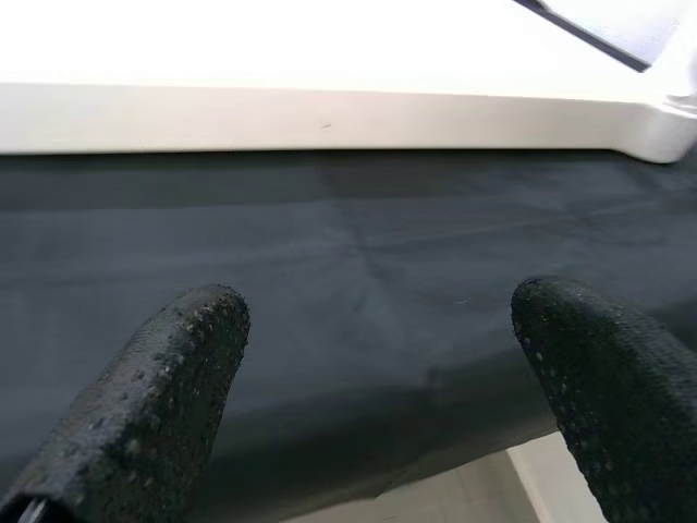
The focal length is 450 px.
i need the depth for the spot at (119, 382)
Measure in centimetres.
6.0 cm
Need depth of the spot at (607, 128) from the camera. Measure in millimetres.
300 mm
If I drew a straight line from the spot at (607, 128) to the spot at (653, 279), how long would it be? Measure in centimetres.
12.9 cm
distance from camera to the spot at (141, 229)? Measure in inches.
7.3 in
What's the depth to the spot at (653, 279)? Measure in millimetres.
221 mm
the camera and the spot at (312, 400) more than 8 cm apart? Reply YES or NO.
YES
